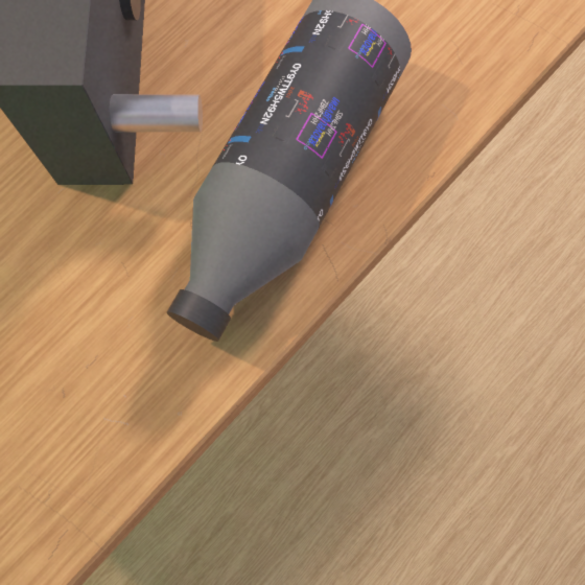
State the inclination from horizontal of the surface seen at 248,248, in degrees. 35°
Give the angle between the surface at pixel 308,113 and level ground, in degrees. 9°
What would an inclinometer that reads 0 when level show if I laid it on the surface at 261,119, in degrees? 28°
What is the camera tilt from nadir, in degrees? 16°
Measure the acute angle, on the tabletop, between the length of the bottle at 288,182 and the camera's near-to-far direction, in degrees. 28°
